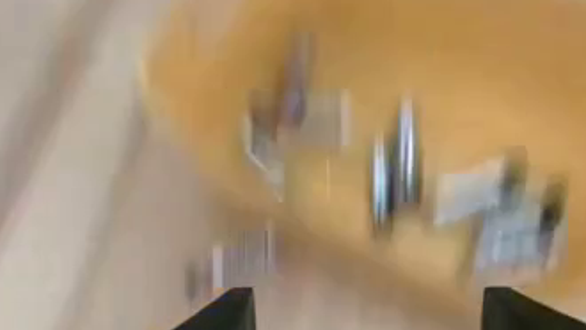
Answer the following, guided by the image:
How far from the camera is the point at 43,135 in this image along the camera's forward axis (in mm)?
297

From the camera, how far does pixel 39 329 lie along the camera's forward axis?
0.797 feet

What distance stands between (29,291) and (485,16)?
0.834 feet

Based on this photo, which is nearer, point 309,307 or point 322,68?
point 309,307

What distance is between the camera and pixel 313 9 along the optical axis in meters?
0.33

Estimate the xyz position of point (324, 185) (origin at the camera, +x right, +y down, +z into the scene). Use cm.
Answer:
(1.6, 1.0, 28.0)

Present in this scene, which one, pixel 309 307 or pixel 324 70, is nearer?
pixel 309 307

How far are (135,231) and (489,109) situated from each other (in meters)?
0.19

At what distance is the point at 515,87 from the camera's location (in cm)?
29.6

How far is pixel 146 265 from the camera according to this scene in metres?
0.26

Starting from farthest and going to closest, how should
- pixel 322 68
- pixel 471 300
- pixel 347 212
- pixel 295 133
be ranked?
pixel 322 68
pixel 295 133
pixel 347 212
pixel 471 300

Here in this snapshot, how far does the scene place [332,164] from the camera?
0.940 feet

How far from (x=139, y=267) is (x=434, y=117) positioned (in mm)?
164

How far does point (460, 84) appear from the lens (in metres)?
0.31

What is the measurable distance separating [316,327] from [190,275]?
61mm

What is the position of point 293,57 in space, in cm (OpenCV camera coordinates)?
(0.1, -5.8, 31.9)

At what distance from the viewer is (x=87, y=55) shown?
326 millimetres

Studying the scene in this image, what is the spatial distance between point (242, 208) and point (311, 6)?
0.12 metres

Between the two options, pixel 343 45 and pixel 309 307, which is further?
pixel 343 45

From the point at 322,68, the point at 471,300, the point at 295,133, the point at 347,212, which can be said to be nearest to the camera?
the point at 471,300

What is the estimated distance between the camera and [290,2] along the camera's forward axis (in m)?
0.32

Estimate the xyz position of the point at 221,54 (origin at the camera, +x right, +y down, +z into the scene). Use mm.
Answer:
(-36, -56, 301)

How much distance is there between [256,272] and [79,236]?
84 millimetres
